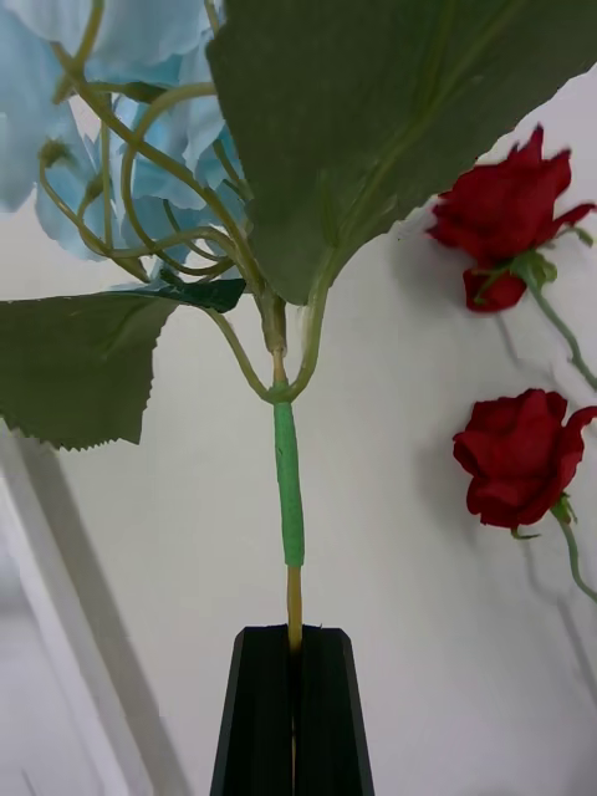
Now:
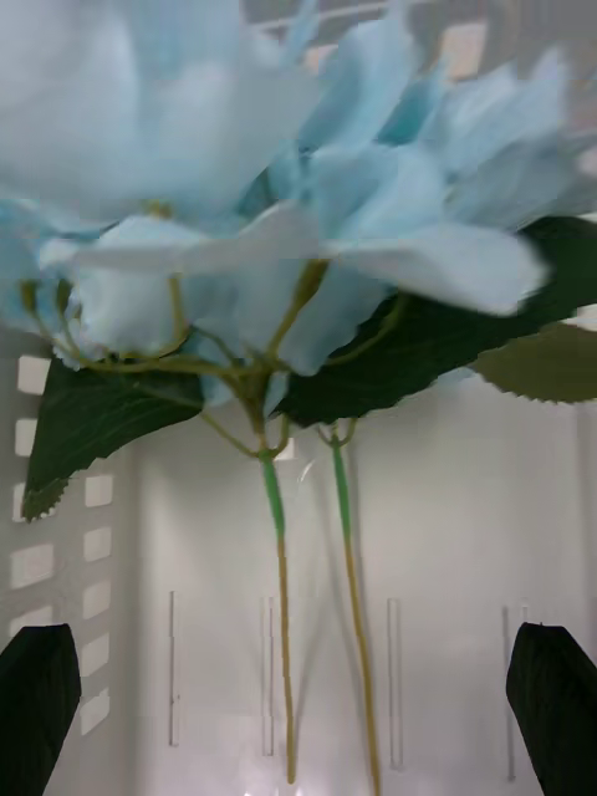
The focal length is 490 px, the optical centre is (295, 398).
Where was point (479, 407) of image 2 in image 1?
out of view
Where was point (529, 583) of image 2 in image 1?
[36, 732]
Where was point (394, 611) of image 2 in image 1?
out of view
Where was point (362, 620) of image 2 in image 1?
out of view
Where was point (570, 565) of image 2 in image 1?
[56, 710]
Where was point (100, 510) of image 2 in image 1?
out of view
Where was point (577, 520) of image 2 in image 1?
[51, 679]
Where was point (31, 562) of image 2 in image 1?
out of view
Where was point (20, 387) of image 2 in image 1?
out of view
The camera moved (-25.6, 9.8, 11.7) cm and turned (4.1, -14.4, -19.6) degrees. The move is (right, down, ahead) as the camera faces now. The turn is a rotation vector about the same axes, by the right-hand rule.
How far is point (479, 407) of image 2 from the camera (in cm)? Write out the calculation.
Match in image 1: out of view, so can't triangulate
Depth ≈ 22.6 cm
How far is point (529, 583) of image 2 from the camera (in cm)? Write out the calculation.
Match in image 1: (36, 732)
Lens distortion: too large to triangulate
Depth ≈ 21.5 cm
